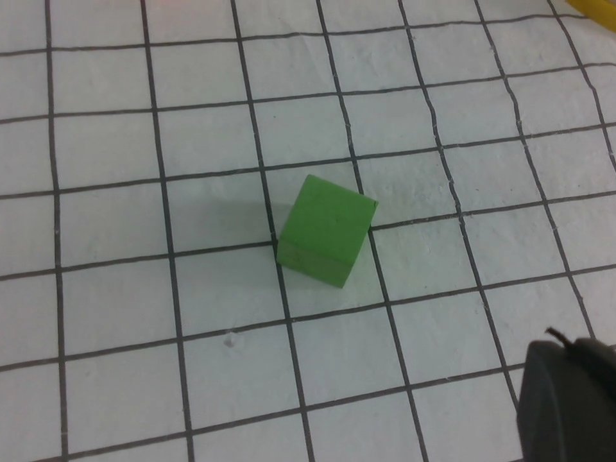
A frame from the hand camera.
The span of the green cube from edge to edge is 3.5 centimetres.
The image puts the green cube at a depth of 25.1 centimetres.
